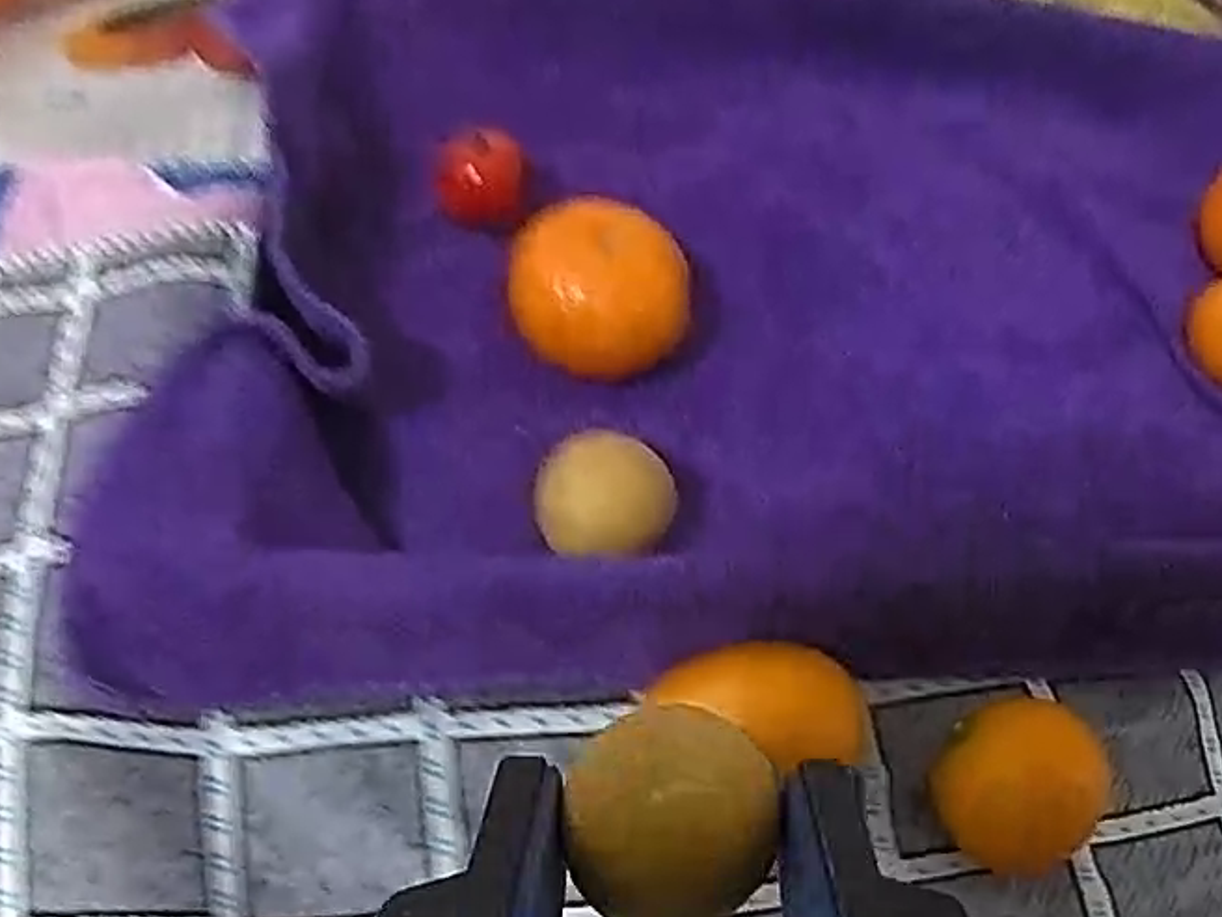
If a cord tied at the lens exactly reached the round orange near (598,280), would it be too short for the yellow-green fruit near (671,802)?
No
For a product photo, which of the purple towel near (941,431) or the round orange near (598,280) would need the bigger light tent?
The purple towel
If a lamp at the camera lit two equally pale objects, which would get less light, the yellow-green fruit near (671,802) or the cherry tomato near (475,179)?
The cherry tomato
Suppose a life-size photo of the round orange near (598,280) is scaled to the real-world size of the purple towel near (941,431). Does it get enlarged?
Yes
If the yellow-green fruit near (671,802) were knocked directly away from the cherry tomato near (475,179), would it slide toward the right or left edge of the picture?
Right
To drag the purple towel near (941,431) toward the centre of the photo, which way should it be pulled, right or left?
Left
